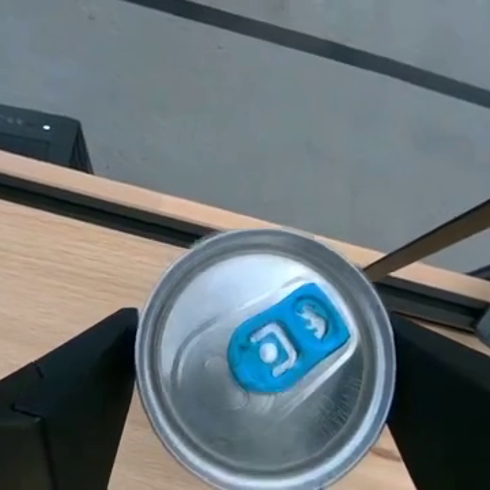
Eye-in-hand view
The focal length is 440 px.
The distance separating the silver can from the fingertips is 1.7 cm.
